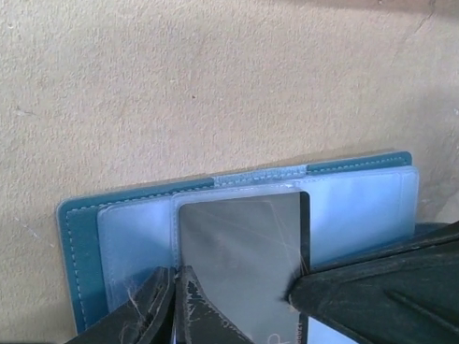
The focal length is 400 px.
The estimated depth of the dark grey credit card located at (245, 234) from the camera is 159 millimetres.
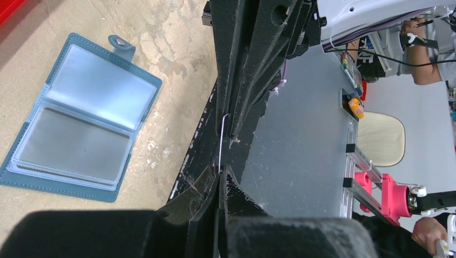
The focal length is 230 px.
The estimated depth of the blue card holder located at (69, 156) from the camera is 229 millimetres.
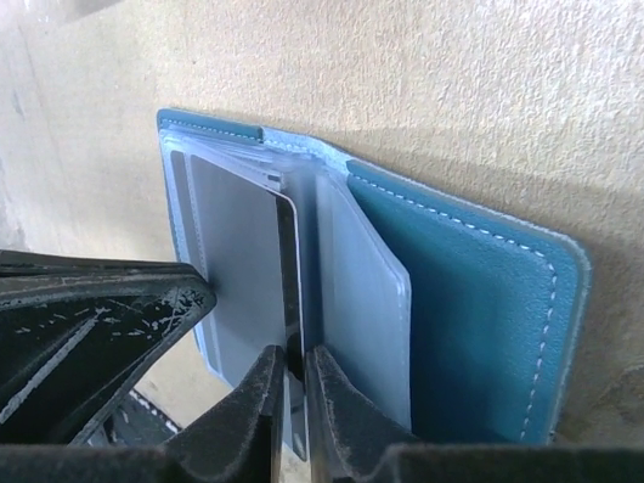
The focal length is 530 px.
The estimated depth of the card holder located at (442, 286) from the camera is 110 millimetres.
